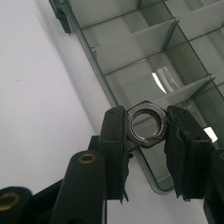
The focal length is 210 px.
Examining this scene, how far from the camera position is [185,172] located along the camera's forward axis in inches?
2.96

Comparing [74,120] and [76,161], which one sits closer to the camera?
[76,161]

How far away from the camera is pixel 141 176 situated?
0.158 m

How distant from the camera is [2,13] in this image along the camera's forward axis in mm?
195

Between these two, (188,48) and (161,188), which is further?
(188,48)

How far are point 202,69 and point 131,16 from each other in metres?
0.092

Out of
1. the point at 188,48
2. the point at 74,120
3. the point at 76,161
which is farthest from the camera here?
the point at 74,120

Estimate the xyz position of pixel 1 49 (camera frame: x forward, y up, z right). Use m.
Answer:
(0.185, 0.053, -0.092)

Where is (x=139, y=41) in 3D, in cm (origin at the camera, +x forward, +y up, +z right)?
(15.1, 5.1, 2.0)

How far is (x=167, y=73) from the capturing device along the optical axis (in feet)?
0.585

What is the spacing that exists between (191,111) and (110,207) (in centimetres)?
9.6

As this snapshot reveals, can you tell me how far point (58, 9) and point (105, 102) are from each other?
0.079 m

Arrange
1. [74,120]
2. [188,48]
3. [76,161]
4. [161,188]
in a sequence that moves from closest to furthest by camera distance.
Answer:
[76,161]
[161,188]
[188,48]
[74,120]

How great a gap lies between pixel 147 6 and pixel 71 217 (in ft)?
0.571

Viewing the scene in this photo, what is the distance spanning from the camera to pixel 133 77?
0.177 meters

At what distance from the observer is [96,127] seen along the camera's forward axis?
0.167m

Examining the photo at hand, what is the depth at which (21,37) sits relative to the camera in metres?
0.188

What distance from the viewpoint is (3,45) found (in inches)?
7.32

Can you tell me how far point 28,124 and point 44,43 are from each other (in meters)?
0.072

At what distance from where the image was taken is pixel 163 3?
0.488ft

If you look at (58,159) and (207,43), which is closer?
(58,159)

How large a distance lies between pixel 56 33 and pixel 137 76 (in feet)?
0.266

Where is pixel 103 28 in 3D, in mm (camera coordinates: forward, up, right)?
(190, 74, -7)
